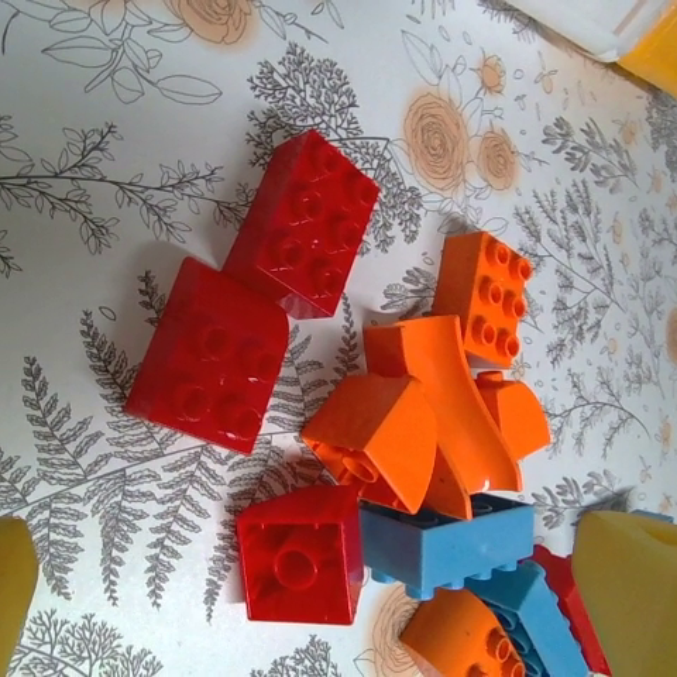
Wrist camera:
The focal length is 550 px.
- Does the red lego at <301, 233> sit sideways between the blue brick at <426, 550> and the image's left edge?
= yes
- After applying np.flipud to the image, which would appear lower, the blue brick at <426, 550> or the red lego at <301, 233>?
= the red lego
- Which side of the red lego at <301, 233> needs a block so the blue brick at <426, 550> can't slide sideways into it, left or right, from the camera's view?
= right
- If the photo is rotated 90 degrees clockwise, which ends up farther right: the blue brick at <426, 550> or the red lego at <301, 233>?
= the red lego
